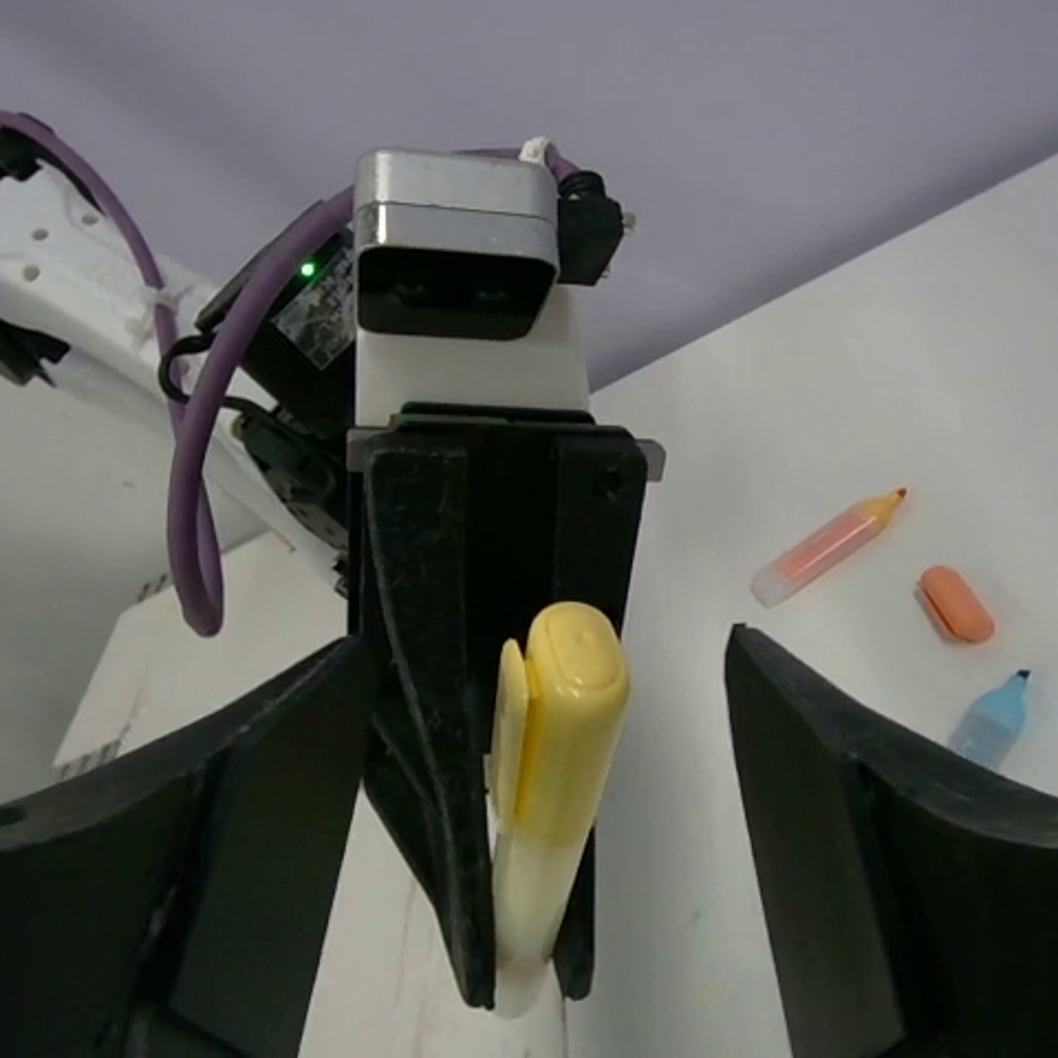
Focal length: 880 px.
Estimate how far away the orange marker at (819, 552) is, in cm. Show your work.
Actual size ≈ 10.5 cm
Opposite edges: (757, 596), (907, 491)
Size in the image = √((907 - 757)² + (596 - 491)²) = 183 px
Depth = focal length · actual size / size in the image = 880 · 10.5 / 183 = 50.5 cm
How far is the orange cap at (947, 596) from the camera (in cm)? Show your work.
Actual size ≈ 4.5 cm
Opposite edges: (928, 568), (979, 645)
Size in the image = √((979 - 928)² + (645 - 568)²) = 92 px
Depth = focal length · actual size / size in the image = 880 · 4.5 / 92 = 43.0 cm
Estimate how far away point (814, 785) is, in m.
0.095
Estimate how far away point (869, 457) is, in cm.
54.3
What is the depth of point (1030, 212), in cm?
60.5
